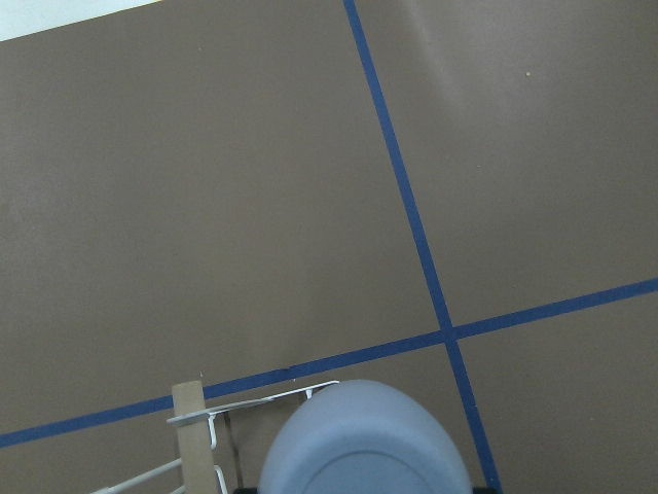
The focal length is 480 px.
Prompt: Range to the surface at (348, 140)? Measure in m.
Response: 0.431 meters

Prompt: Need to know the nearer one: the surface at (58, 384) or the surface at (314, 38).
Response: the surface at (58, 384)

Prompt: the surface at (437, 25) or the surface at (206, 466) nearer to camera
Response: the surface at (206, 466)

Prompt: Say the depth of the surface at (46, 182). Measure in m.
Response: 0.443 meters

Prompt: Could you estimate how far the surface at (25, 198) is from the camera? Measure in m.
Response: 0.441 meters

